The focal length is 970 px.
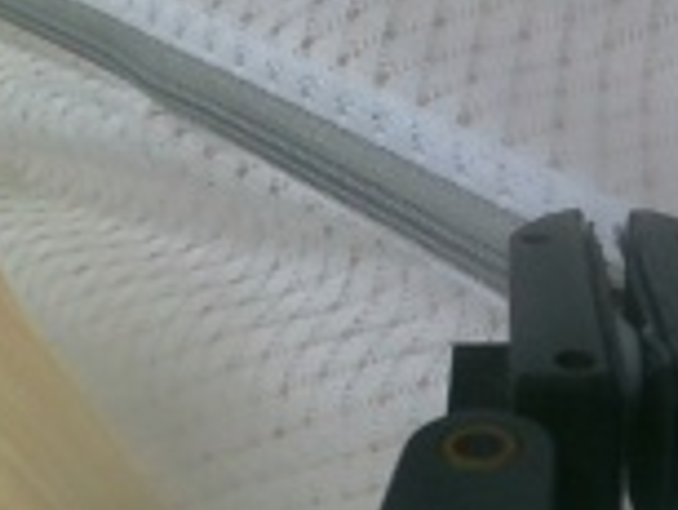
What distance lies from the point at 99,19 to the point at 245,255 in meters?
0.050

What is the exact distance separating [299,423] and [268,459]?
0.43 inches

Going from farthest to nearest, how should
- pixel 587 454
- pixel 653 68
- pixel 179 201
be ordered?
pixel 179 201
pixel 653 68
pixel 587 454

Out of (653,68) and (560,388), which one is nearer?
(560,388)

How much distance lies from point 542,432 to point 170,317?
0.140 meters

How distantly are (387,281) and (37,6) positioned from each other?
87 millimetres

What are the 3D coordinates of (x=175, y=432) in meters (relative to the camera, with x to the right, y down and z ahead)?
(-0.031, 0.035, 0.200)

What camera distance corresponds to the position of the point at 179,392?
0.650 feet

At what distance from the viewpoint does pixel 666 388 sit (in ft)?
0.242

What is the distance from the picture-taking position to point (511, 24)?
0.527ft

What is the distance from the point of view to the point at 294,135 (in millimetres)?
159

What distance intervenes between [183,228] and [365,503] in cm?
6.9

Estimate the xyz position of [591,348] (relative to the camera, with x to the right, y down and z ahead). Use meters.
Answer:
(0.021, 0.008, 0.077)

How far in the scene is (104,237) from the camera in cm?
21.5

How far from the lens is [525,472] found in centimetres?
6.5

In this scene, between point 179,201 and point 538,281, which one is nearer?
point 538,281

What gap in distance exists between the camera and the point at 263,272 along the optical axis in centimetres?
18.7

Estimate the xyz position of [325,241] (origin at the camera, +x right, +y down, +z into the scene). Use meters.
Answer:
(-0.002, -0.002, 0.173)

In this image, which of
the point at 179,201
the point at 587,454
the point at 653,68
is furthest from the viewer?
the point at 179,201

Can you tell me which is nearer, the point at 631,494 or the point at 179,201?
the point at 631,494

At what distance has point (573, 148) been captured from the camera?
14.8 cm

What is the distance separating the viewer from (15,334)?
0.258 metres

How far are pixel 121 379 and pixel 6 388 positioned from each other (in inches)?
2.34
